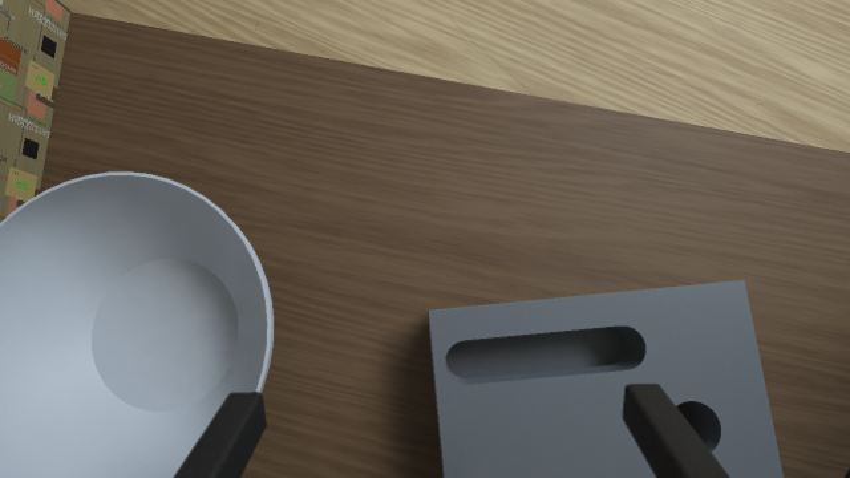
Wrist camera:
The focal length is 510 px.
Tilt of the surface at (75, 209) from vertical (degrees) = 27
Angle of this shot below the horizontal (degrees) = 81
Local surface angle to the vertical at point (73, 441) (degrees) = 40
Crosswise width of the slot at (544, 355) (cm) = 1.8
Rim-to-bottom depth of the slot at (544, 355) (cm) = 2.2
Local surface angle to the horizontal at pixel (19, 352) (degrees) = 53
